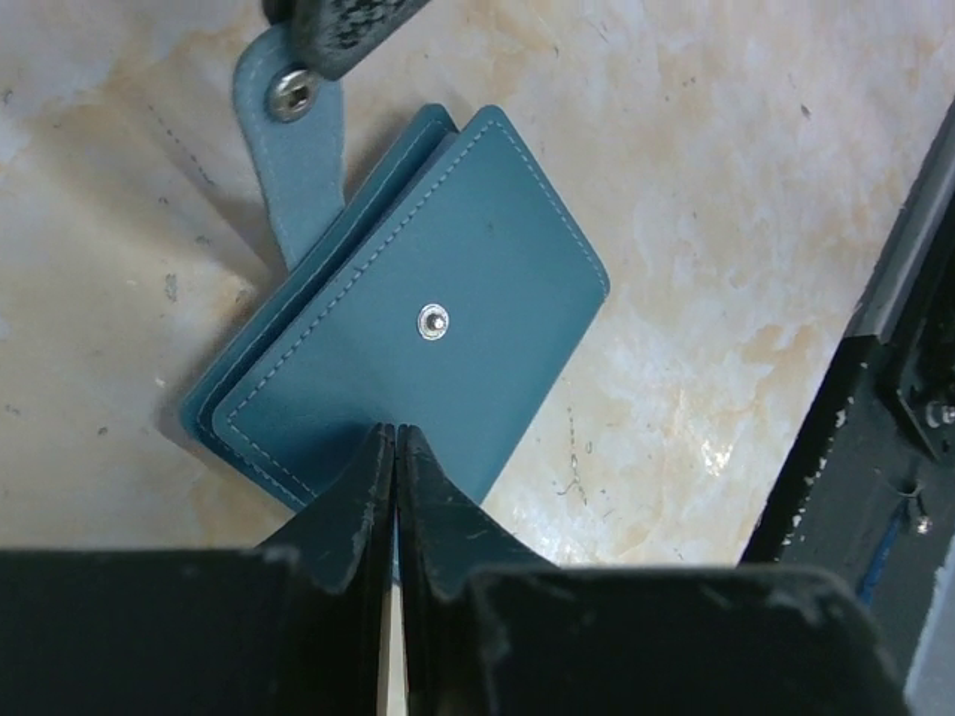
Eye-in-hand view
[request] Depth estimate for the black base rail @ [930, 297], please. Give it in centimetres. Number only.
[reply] 31.1
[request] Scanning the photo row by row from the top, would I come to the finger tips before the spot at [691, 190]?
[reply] no
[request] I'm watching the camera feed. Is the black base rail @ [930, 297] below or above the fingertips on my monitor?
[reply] above
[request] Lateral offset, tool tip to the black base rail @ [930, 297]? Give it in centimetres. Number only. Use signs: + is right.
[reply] 26.2
